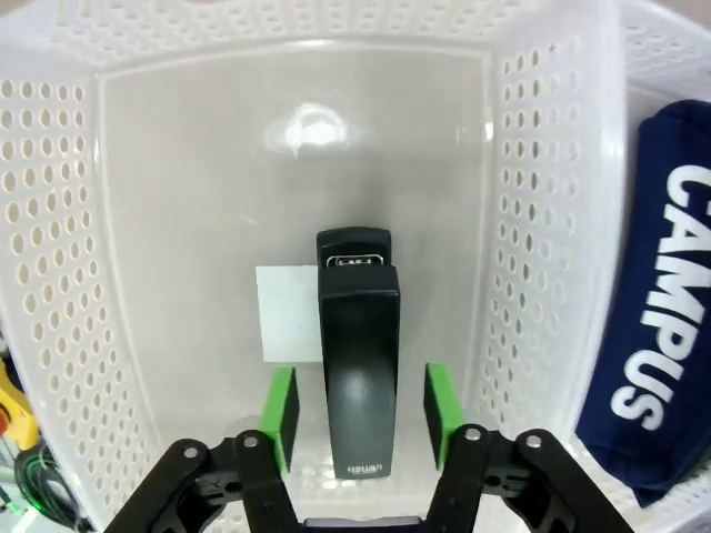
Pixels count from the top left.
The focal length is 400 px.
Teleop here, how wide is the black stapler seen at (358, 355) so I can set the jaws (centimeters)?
About 2.7 centimeters
